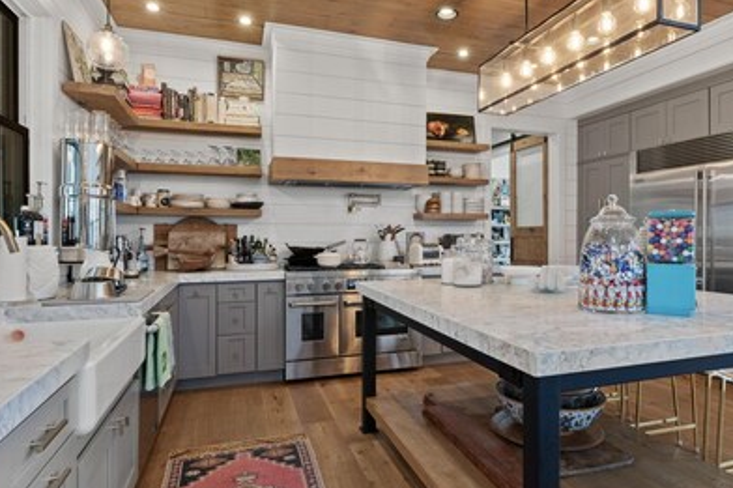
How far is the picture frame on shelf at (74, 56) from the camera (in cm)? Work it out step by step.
Endpoints: (68, 23), (78, 82)
Actual size ≈ 38.8 cm
Apparent size = sqrt((78 - 68)^2 + (82 - 23)^2) = 60 px
Focal length ≈ 510 px
Distance from the camera = focal length * actual size / apparent size = 510 * 38.8 / 60 = 329.8 cm
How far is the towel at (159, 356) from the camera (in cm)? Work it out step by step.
Endpoints: (163, 311), (158, 390)
Actual size ≈ 39.0 cm
Apparent size = sqrt((163 - 158)^2 + (390 - 311)^2) = 79 px
Distance from the camera = focal length * actual size / apparent size = 510 * 39.0 / 79 = 251.8 cm
